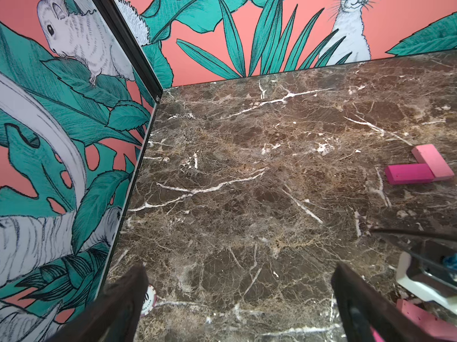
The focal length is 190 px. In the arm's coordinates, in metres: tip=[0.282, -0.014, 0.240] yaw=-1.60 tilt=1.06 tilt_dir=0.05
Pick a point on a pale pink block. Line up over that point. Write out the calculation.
Pale pink block: pixel (440, 329)
Where the gripper would land: (260, 292)
Error right in the image ~ 0.208 m
Error up in the image ~ -0.038 m
Image right, in the arm's axes = (cos(yaw), sin(yaw)) = (cos(-1.60), sin(-1.60)) = (-0.029, -1.000)
Image up, in the arm's axes = (-sin(yaw), cos(yaw)) = (1.000, -0.029)
Move = error right * image right + error up * image up = 0.208 * (-0.029, -1.000) + (-0.038) * (1.000, -0.029) = (-0.044, -0.207) m
Goal = tip + move = (0.282, -0.014) + (-0.044, -0.207) = (0.238, -0.221) m
Length of the move = sqrt((-0.044)**2 + (-0.207)**2) = 0.212 m
Lined up before the move (within 0.02 m)? 0.212 >= 0.02, so no
